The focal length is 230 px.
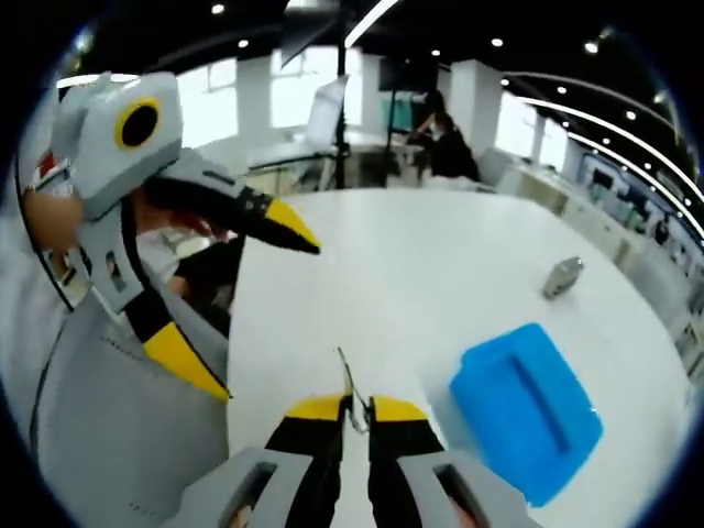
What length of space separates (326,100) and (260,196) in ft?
2.343

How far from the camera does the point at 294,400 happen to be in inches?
7.86

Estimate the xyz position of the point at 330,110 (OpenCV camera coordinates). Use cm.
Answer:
(-7.4, -51.6, 56.9)

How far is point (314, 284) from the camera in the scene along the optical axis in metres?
0.332

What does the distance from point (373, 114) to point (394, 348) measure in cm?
427.8

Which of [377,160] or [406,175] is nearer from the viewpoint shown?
[406,175]

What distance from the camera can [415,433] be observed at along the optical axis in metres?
0.069

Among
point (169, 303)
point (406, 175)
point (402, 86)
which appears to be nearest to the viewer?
point (169, 303)

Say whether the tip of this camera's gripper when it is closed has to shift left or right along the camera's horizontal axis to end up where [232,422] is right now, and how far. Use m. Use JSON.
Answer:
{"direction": "left", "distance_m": 0.122}

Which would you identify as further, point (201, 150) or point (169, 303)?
point (201, 150)

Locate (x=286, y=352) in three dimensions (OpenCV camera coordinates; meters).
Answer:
(-0.076, 0.079, 0.243)

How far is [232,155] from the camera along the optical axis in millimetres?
3323

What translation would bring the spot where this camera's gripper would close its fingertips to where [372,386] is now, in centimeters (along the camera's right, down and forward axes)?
(1.3, 4.3, 9.0)

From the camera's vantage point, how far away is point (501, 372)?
0.217 m

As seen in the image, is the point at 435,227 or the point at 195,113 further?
the point at 195,113

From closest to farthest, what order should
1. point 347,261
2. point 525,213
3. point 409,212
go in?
point 347,261
point 409,212
point 525,213

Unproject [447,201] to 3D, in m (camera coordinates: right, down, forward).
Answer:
(0.275, -0.236, 0.633)

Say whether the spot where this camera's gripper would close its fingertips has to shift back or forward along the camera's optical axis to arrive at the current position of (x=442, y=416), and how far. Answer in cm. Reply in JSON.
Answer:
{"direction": "forward", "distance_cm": 6.2}

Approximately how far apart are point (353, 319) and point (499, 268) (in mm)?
296

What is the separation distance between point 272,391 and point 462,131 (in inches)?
154.02

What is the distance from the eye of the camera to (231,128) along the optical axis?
2984mm

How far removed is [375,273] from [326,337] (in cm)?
13.6

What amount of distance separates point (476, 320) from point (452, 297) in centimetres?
5.1

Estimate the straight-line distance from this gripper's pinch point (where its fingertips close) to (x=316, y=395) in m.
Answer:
0.103

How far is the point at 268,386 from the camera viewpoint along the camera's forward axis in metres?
0.209

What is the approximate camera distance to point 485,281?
0.349m

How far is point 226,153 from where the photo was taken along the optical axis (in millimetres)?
3259
